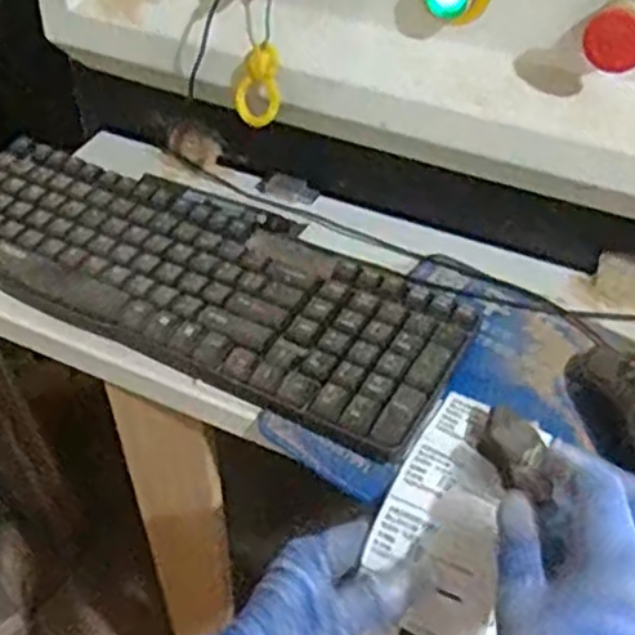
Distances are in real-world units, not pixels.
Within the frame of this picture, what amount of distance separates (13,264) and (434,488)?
0.31 metres

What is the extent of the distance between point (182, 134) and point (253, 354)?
0.26 m

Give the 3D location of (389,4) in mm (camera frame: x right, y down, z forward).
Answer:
(43, -188, 519)

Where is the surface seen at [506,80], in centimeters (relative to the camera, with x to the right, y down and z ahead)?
(11.1, -13.9, 50.6)

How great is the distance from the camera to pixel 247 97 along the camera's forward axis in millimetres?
553

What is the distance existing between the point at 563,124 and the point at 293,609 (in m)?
0.31

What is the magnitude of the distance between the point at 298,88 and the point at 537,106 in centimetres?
14.7

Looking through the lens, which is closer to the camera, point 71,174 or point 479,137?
point 479,137

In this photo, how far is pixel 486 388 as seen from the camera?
51.2 cm

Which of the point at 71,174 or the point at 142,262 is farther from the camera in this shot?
the point at 71,174

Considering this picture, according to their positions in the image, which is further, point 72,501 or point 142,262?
point 72,501

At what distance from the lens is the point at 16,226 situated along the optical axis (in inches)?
23.10

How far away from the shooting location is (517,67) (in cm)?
50.6

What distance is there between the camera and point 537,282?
22.92 inches

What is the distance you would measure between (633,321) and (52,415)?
1.33 meters

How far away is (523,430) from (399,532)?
90 millimetres

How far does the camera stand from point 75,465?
5.542 feet

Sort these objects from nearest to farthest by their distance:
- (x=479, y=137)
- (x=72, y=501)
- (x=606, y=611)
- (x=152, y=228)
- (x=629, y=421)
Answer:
(x=606, y=611), (x=629, y=421), (x=479, y=137), (x=152, y=228), (x=72, y=501)

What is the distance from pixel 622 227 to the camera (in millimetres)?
561

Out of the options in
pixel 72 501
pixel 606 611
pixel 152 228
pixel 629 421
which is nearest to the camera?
pixel 606 611

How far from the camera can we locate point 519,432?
1.549ft

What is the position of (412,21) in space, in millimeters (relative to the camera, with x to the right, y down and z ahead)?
(57, -177, 516)

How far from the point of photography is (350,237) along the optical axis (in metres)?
0.61
